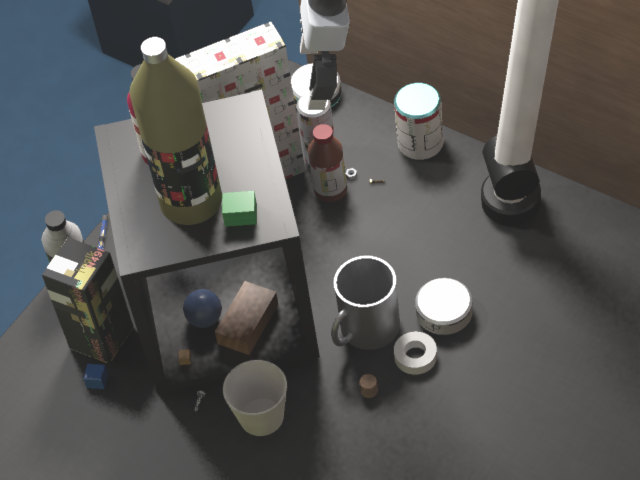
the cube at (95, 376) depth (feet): 9
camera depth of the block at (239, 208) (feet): 8
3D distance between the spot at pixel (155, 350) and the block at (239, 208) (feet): 1
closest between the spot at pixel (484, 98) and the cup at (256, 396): cup at (256, 396)
